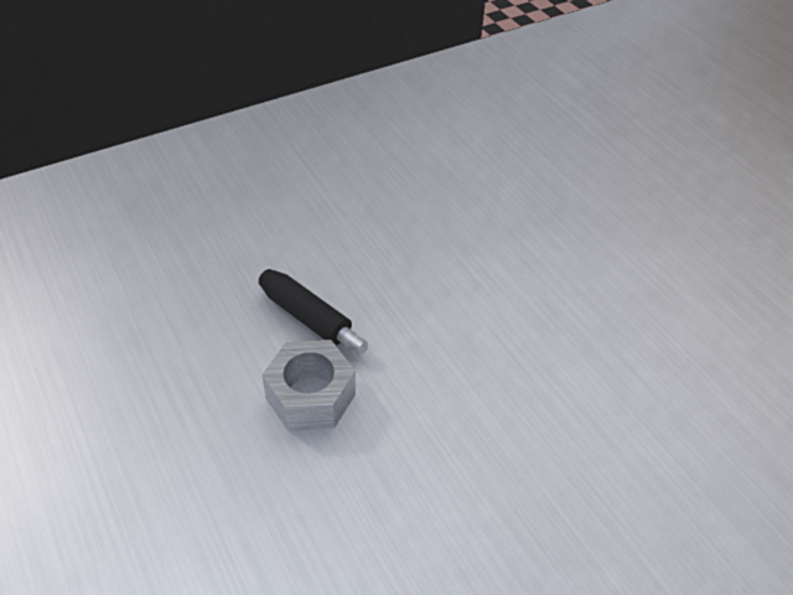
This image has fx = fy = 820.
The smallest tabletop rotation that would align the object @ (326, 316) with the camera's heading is 50 deg.
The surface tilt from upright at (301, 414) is 0 deg.
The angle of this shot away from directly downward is 42 deg.
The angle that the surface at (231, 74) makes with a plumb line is 0 deg.
